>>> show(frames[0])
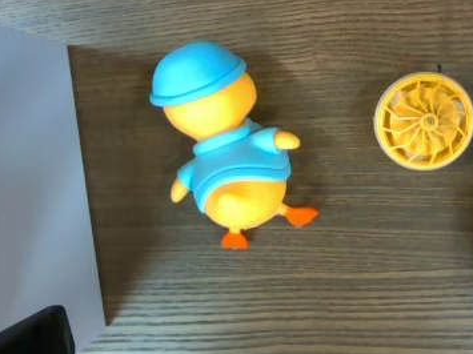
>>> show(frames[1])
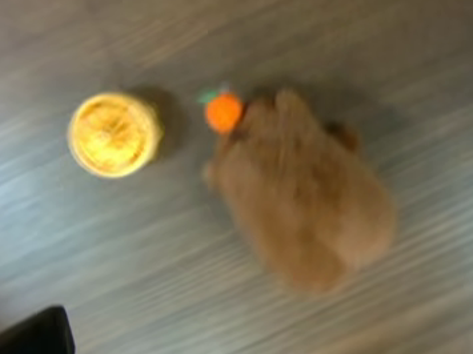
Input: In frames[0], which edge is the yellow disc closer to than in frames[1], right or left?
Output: Right
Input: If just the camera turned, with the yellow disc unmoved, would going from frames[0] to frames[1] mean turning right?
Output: Yes
